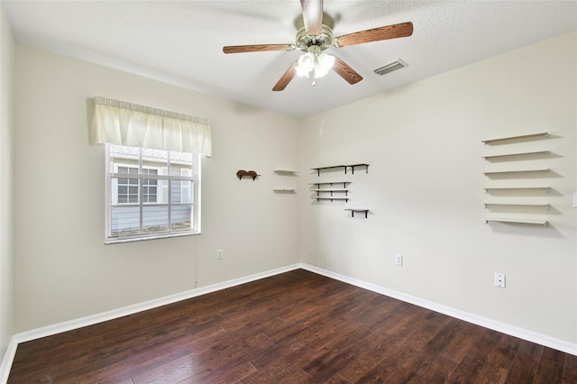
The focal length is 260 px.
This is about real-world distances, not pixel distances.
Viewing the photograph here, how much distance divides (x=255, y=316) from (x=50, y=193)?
2.26 m

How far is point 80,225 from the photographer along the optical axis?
2.54 metres

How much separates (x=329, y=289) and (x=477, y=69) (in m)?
2.95

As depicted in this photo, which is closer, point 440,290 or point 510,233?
point 510,233

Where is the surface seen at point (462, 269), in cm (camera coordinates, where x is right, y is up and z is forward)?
(178, -80, 270)

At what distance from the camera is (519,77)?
238cm

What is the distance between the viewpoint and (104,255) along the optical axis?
8.75 feet

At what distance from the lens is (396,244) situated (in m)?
3.23

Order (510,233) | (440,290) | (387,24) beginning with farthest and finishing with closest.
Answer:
(440,290) > (510,233) > (387,24)

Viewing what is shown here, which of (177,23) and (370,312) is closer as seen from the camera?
(177,23)

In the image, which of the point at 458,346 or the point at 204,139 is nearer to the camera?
the point at 458,346

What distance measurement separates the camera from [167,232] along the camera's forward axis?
3125 mm

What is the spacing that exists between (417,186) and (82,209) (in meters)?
3.53

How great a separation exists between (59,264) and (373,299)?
3.28 meters

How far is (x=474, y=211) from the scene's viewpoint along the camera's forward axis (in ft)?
8.58

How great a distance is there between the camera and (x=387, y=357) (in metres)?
2.07

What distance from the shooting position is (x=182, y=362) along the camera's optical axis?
200 cm

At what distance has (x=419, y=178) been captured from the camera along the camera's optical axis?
3.03 m

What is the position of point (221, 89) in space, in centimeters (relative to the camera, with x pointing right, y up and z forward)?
(-83, 127, 327)

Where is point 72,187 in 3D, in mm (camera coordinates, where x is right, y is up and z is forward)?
(-2058, 39, 2512)

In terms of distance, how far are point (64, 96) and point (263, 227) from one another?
273 centimetres

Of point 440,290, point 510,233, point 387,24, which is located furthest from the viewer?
point 440,290

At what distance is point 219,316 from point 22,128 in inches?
97.3
